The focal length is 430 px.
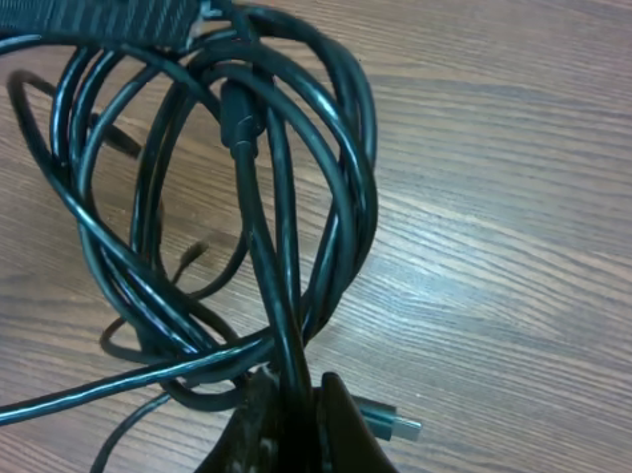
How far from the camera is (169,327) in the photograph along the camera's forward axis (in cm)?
12.0

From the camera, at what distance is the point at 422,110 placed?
14.25 inches

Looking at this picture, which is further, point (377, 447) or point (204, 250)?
point (204, 250)

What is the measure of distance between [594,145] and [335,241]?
330 millimetres

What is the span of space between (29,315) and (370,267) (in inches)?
11.58

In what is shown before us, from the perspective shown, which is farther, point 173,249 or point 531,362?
point 173,249

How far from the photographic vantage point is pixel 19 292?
37.4 cm

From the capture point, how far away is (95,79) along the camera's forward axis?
0.394 feet

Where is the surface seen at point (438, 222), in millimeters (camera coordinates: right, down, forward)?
(96, -11, 340)

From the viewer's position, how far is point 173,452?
328 mm

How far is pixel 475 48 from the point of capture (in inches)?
14.49

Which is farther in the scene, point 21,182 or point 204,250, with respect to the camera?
point 21,182

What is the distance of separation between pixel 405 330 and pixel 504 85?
8.58 inches

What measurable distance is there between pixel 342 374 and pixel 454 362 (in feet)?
0.271

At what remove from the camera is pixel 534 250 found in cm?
32.6

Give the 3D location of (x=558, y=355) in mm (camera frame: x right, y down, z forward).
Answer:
(173, 85, 308)

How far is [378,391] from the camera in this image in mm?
319
